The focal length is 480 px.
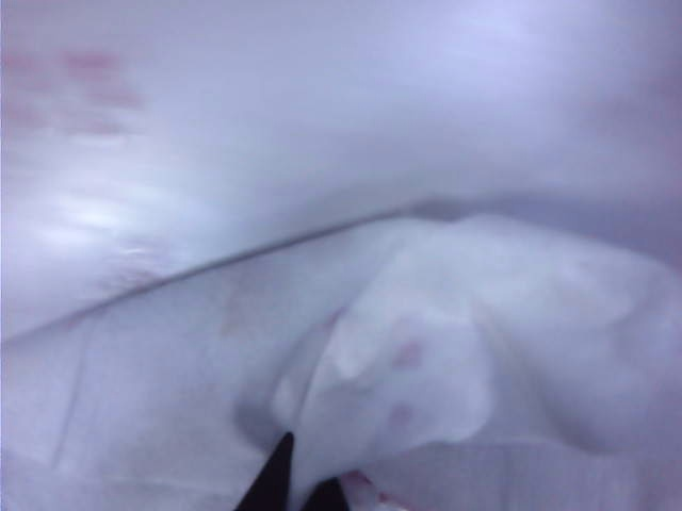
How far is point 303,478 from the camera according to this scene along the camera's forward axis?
0.083 metres
